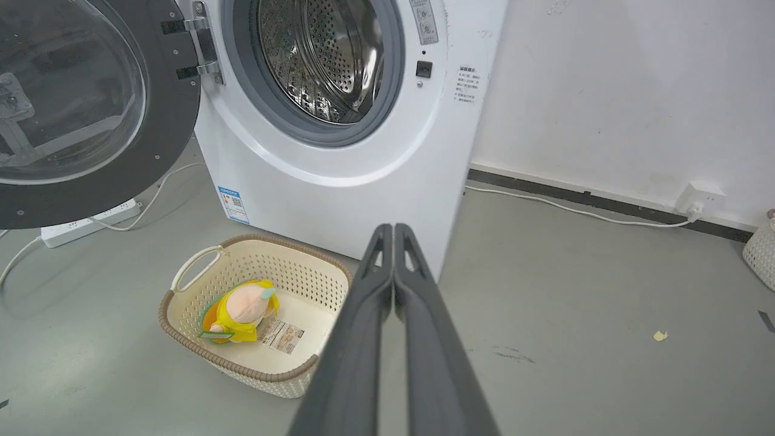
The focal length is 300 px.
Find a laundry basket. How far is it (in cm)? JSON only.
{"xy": [310, 277], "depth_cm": 63.2}
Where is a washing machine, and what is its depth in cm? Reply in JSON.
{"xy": [329, 88], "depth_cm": 87.5}
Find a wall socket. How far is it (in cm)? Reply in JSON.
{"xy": [703, 195], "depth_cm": 83.6}
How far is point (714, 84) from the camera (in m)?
0.710
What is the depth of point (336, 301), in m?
0.630
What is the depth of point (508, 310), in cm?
69.2
